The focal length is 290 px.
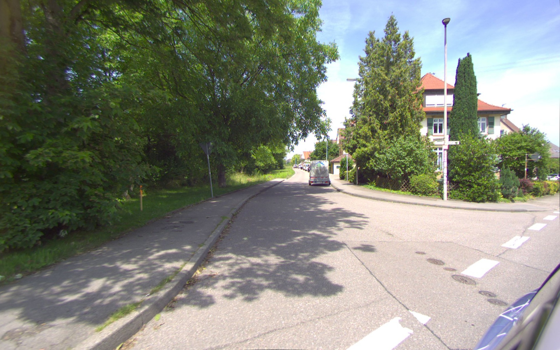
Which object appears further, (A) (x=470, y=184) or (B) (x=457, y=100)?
(B) (x=457, y=100)

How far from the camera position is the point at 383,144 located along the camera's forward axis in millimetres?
19159

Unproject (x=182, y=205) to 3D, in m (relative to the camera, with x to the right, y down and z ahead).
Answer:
(-3.46, 1.20, 10.65)

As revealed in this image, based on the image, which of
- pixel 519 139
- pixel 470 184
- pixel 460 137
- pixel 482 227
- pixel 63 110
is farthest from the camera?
pixel 519 139

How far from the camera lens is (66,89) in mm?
5430

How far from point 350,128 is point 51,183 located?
19560 mm

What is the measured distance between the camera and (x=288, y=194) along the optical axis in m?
16.7

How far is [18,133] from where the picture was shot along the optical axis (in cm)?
443

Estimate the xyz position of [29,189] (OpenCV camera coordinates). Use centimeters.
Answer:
(-390, 28, 458)

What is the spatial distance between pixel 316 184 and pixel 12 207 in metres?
22.5

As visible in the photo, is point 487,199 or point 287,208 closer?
point 287,208

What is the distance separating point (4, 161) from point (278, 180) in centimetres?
3035

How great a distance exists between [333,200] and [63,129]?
1139cm

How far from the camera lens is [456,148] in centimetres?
1599

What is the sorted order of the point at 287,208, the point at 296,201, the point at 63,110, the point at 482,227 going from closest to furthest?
1. the point at 63,110
2. the point at 482,227
3. the point at 287,208
4. the point at 296,201

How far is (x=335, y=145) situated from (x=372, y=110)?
176 ft

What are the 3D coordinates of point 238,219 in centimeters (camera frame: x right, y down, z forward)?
(-113, 138, 868)

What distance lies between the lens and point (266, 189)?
21017mm

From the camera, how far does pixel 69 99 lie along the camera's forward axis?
4695 millimetres

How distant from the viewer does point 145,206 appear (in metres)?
10.5

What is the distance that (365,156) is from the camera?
66.2 feet

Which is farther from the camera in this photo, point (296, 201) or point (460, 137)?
point (460, 137)

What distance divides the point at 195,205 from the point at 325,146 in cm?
6212
